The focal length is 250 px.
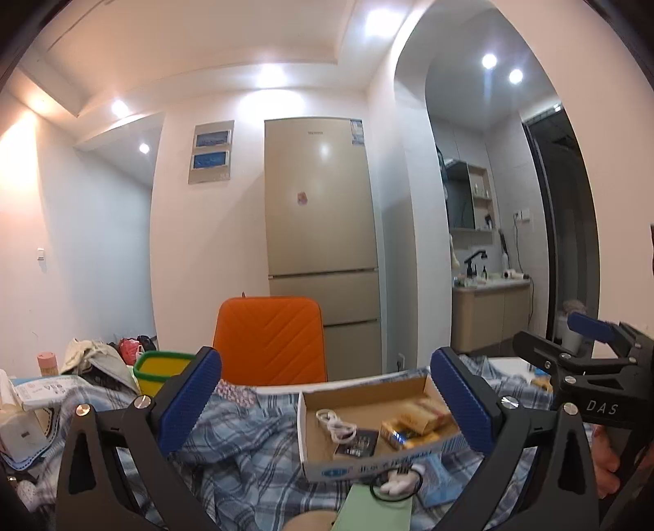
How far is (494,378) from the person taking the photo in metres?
0.404

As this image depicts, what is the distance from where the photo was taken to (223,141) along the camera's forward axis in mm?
1550

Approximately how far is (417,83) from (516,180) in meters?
1.214

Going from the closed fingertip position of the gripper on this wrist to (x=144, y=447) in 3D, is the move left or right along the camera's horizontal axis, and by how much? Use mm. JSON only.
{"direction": "left", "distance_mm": 49}

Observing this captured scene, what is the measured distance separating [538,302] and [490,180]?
3.908 feet

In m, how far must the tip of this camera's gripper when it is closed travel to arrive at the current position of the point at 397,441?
0.257

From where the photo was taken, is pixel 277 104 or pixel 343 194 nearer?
pixel 343 194

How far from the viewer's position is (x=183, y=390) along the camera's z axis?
0.241 ft

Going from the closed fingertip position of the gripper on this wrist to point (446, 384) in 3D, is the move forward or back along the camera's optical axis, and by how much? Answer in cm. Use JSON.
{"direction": "back", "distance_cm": 4.0}

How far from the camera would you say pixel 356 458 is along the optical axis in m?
0.228

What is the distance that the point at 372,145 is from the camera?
173.5 centimetres

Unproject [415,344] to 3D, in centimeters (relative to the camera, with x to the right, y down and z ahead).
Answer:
(51.5, 40.2, 135.6)

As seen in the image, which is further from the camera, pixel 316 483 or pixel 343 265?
pixel 343 265

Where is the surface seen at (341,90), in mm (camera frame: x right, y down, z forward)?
(125, -1547, 1679)

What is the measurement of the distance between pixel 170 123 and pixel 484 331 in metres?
2.823

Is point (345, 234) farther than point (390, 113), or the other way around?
point (390, 113)

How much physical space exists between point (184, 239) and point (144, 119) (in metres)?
1.322

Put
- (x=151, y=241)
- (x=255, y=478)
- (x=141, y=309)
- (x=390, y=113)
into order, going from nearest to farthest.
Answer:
(x=255, y=478)
(x=390, y=113)
(x=151, y=241)
(x=141, y=309)

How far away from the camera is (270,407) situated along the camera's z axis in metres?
0.409

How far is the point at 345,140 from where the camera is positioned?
1.166 metres

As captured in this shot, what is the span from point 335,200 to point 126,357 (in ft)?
8.771

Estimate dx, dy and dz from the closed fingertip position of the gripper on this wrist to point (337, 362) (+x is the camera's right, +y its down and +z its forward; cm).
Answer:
(5.1, 38.9, 104.5)

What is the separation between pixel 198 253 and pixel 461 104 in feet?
8.080

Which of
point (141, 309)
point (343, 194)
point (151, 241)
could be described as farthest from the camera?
point (141, 309)

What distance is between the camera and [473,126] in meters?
1.860

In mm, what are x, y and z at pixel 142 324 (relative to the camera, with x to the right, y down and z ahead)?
(-2530, 669, 2710)

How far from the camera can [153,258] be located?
149.9 centimetres
